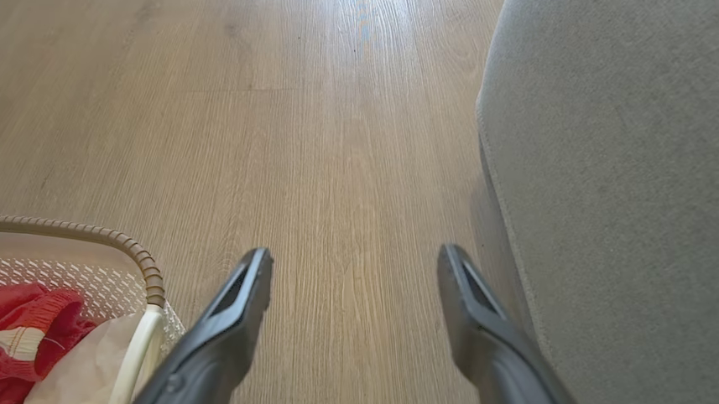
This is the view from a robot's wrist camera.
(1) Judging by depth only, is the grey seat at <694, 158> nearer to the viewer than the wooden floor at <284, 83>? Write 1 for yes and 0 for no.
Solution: 1
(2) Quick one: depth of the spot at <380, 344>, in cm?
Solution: roughly 40.8 cm
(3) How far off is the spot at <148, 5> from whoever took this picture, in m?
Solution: roughly 0.751 m
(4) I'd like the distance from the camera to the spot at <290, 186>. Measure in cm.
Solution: roughly 51.5 cm
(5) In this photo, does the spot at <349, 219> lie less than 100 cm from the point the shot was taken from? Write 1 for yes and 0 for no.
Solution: 1
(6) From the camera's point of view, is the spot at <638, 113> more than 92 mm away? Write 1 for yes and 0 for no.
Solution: 1
